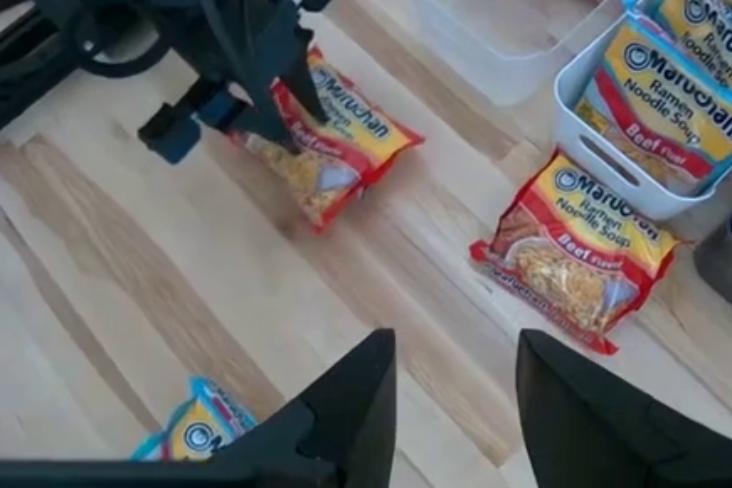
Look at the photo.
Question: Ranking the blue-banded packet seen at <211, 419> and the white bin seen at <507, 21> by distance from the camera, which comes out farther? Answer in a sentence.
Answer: The white bin is the more distant one.

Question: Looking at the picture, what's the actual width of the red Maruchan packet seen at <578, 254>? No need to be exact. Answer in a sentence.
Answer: That'd be about 5 in.

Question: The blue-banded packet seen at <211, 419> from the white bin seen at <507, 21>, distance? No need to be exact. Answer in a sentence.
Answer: My estimate is 17 in.

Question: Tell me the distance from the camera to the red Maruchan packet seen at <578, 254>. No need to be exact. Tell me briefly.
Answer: About 16 in.

